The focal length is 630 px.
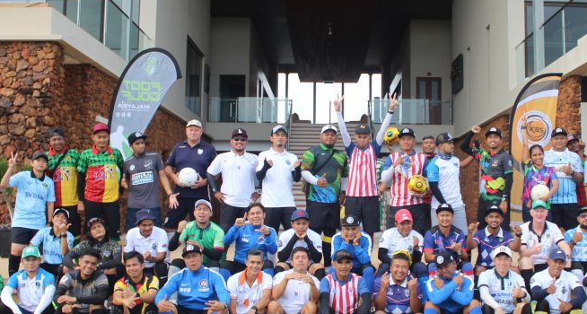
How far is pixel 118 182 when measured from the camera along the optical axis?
752cm

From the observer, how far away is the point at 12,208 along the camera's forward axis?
993 cm

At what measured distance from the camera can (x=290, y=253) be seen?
6221 millimetres

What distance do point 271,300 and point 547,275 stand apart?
102 inches

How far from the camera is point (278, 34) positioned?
2752 cm

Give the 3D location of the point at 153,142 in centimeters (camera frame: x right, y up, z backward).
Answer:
(-335, 35, -1536)

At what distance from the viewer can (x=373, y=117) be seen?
21.3 m

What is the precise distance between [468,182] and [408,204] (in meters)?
11.1

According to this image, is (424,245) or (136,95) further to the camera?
(136,95)

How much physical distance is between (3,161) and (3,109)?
978 mm

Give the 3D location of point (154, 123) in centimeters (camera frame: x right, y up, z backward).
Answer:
(-334, 81, -1553)

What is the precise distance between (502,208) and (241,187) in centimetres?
291

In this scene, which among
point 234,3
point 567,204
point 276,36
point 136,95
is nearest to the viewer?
point 567,204

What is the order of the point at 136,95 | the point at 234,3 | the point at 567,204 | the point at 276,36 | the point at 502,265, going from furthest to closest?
1. the point at 276,36
2. the point at 234,3
3. the point at 136,95
4. the point at 567,204
5. the point at 502,265

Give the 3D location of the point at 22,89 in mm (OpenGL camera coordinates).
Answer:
(-4290, 1074, -10370)

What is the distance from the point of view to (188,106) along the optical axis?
1924 cm

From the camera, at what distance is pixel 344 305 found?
5.81m

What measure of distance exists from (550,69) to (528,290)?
7.64 m

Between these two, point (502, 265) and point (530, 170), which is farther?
point (530, 170)

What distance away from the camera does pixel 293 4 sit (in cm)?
2310

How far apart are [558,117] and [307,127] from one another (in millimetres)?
11504

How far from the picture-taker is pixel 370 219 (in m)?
6.84

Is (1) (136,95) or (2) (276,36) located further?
(2) (276,36)
